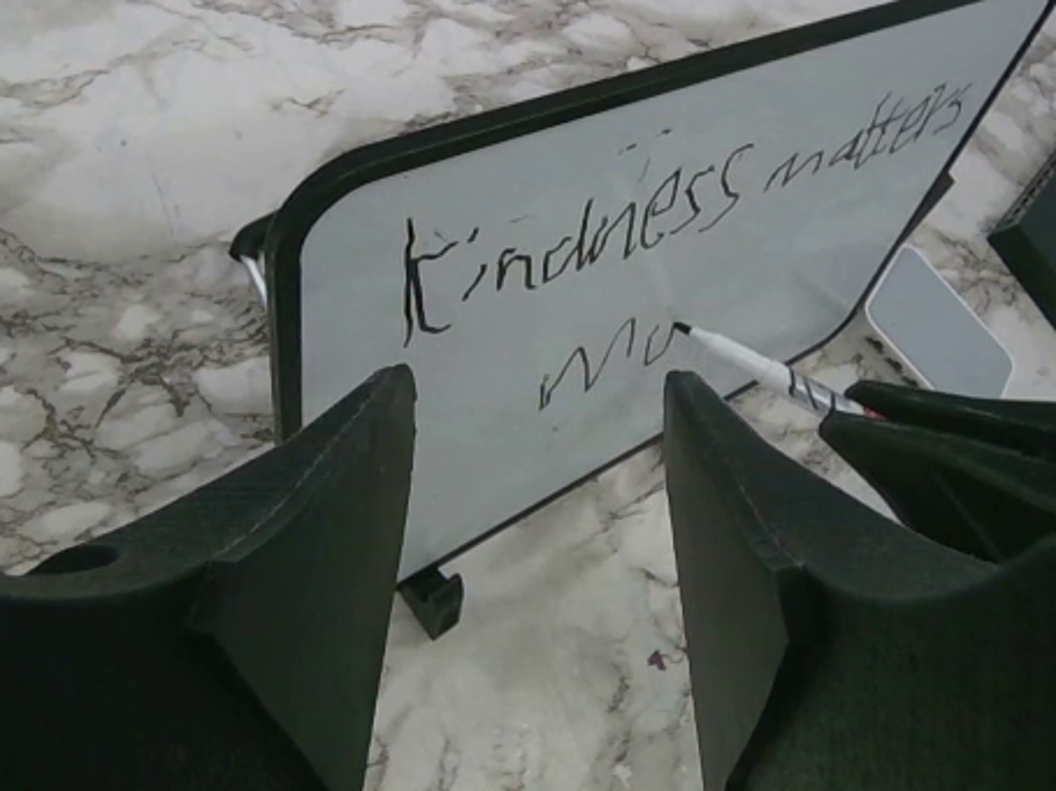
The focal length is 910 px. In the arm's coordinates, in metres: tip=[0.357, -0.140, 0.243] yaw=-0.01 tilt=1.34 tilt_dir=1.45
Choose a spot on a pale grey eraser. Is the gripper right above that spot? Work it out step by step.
Pale grey eraser: pixel (938, 323)
Going straight down, the gripper lands at: (277, 563)
Gap right in the picture ≈ 0.339 m
Gap up in the picture ≈ 0.149 m
Picture right, in the arm's axes = (cos(yaw), sin(yaw)) = (cos(-0.01), sin(-0.01)) = (1.000, -0.010)
Picture up, in the arm's axes = (-sin(yaw), cos(yaw)) = (0.010, 1.000)
Move = gap right · picture right + gap up · picture up = 0.339 · (1.000, -0.010) + 0.149 · (0.010, 1.000) = (0.340, 0.146) m
Target = tip + move = (0.357, -0.140) + (0.340, 0.146) = (0.697, 0.006) m
Length of the move = √(0.340² + 0.146²) = 0.370 m
Lined up (within 0.02 m)? 0.370 ≥ 0.02, so no
